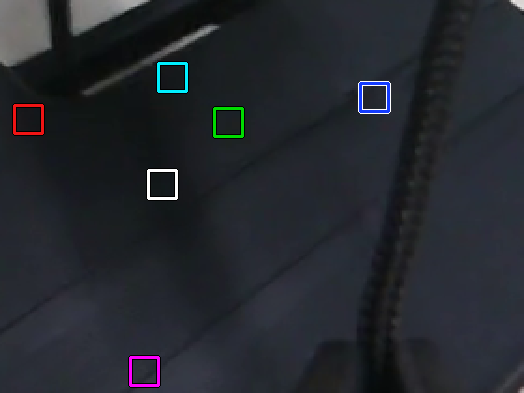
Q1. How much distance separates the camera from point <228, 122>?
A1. 27.6 cm

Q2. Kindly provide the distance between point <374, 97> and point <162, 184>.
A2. 8.3 cm

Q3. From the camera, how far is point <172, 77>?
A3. 28.5 cm

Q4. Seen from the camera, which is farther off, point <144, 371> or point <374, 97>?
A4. Point <374, 97>

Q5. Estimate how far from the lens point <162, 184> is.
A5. 26.0 cm

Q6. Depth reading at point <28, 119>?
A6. 27.0 cm

